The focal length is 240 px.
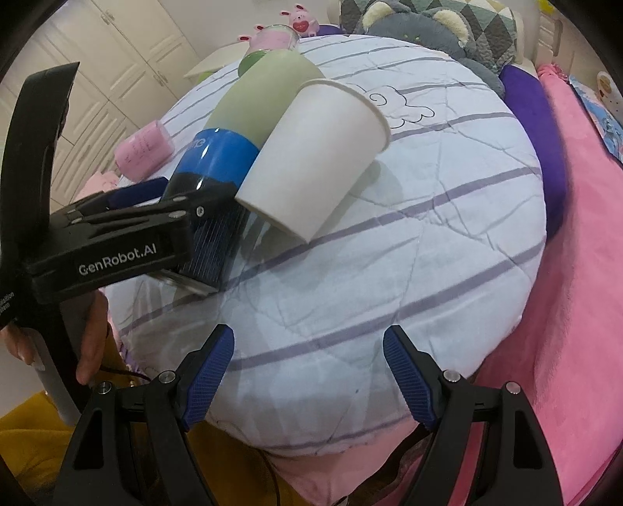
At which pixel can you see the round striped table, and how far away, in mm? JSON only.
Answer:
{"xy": [389, 249], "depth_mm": 136}

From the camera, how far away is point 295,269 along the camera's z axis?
0.496 feet

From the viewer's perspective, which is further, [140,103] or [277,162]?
[140,103]

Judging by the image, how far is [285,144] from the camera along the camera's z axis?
0.110 metres

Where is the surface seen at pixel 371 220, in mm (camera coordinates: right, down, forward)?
(41, -29, 146)

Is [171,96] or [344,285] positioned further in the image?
[171,96]

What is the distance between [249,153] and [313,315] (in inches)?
4.20

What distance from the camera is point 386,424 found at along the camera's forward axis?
0.117 m

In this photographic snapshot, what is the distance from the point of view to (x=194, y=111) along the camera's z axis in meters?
0.267

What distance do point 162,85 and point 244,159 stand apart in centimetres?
202.7

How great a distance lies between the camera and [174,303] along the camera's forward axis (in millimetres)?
173

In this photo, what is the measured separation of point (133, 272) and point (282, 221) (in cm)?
7.1

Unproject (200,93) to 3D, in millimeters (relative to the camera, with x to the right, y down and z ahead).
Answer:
(-173, -283, 288)

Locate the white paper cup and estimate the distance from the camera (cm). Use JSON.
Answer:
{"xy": [312, 160], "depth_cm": 10.9}

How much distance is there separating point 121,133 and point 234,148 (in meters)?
1.904

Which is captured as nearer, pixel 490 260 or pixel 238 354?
pixel 490 260

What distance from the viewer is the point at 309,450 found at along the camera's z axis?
0.419 feet

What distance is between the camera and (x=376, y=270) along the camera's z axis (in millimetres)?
134

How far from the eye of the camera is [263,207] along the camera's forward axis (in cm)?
11.2
